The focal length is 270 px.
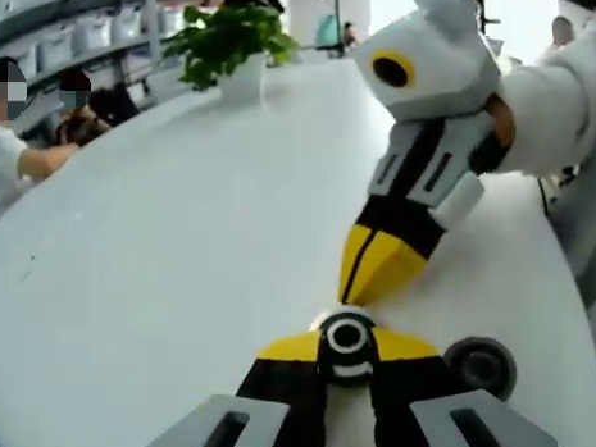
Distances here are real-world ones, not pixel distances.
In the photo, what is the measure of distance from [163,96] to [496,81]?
125.9 centimetres

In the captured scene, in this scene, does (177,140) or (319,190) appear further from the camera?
(177,140)

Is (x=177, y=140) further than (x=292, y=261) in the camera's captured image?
Yes

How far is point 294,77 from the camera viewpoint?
959 mm

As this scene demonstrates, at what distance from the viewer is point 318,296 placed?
16.6 centimetres

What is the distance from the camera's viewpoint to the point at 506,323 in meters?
0.12

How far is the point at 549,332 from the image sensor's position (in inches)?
4.02

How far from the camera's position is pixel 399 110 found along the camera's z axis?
0.16 metres

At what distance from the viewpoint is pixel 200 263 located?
20.5 cm

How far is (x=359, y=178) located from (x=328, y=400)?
8.37 inches

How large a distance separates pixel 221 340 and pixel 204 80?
0.67 metres

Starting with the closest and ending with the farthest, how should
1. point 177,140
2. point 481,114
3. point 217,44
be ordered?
point 481,114, point 177,140, point 217,44

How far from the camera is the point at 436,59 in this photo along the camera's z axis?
10.5 centimetres

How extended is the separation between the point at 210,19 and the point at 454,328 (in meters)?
0.78

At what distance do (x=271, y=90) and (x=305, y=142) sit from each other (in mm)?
517

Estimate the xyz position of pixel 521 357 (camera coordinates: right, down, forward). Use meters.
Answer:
(0.118, 0.079, 0.099)

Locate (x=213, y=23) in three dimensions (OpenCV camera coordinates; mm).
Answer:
(-238, -494, 532)

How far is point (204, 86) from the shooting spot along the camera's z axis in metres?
0.63

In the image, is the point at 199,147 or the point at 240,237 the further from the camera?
the point at 199,147

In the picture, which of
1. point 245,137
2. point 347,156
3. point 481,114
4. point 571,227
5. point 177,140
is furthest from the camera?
point 177,140

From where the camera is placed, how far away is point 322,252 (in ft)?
0.64

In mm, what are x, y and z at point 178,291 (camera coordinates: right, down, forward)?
(-89, 50, 184)

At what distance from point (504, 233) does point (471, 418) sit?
0.19 m
